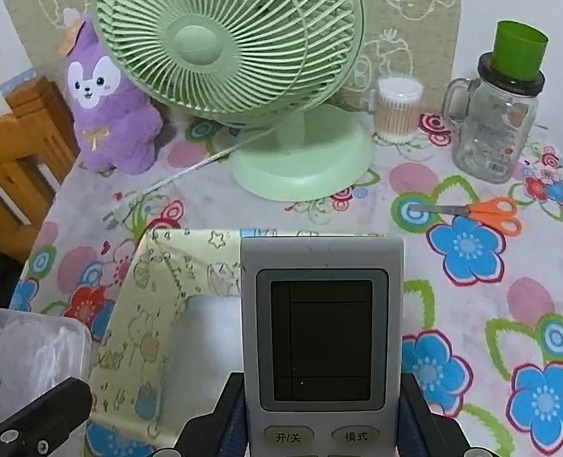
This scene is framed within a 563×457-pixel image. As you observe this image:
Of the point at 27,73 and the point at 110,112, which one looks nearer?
the point at 110,112

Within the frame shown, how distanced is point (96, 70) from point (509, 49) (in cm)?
45.6

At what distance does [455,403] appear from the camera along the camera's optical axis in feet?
0.892

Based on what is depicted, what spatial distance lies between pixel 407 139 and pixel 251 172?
0.652ft

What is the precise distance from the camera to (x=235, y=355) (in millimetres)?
310

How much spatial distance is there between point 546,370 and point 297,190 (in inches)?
12.36

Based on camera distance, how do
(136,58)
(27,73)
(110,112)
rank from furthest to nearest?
(27,73) → (110,112) → (136,58)

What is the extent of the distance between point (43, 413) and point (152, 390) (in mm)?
191

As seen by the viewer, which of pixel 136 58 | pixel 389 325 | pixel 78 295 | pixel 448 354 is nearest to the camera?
pixel 389 325

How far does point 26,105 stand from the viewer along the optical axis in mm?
478

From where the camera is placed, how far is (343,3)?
0.228 m

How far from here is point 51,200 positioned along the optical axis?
690mm

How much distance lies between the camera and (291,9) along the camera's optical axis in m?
0.223

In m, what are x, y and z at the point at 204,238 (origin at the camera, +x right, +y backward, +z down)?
(-0.058, -0.292, 0.007)

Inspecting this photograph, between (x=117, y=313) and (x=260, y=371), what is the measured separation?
0.642 ft

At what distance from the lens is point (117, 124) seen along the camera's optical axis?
1.488 ft

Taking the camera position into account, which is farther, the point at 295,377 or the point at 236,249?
the point at 236,249

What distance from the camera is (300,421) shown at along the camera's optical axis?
99mm

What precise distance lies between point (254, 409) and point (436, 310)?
0.272 metres

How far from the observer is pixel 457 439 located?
2.91 inches

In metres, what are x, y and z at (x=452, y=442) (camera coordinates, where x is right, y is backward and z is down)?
(0.039, -0.073, 0.048)

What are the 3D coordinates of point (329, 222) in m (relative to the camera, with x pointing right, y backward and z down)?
(0.050, -0.407, -0.006)

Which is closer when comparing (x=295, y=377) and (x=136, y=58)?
(x=295, y=377)
